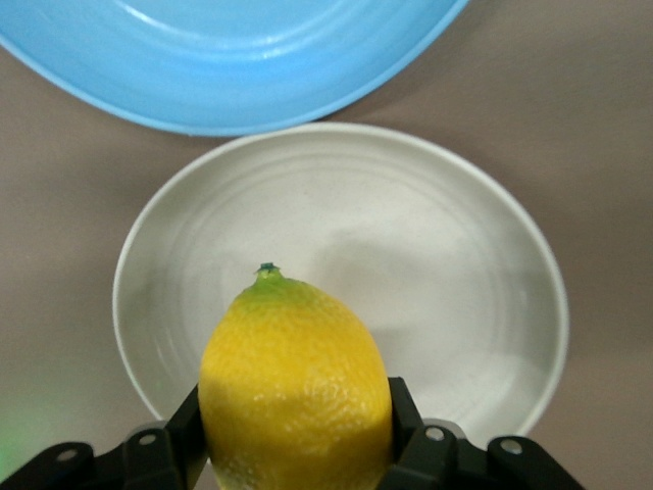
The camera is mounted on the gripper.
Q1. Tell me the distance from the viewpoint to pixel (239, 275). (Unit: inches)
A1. 8.3 inches

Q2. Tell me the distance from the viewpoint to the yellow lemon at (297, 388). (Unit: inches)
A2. 4.5 inches

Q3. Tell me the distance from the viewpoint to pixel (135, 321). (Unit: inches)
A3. 8.5 inches

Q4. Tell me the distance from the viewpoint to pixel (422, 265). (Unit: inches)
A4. 7.7 inches

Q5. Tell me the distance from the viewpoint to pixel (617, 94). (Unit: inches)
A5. 6.2 inches

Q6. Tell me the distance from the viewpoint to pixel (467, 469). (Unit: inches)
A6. 4.0 inches

